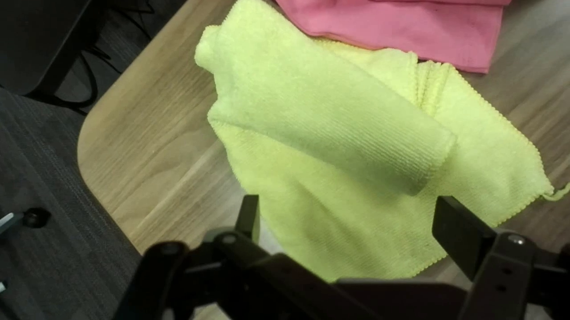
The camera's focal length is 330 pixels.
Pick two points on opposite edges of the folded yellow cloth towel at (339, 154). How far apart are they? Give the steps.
Physical span ≈ 15.1 cm
Edges: (266, 222), (438, 63)
Apparent span = √((438 − 266)² + (222 − 63)²) = 234 px
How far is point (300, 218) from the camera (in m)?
0.214
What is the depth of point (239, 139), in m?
0.225
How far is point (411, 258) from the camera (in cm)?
19.9
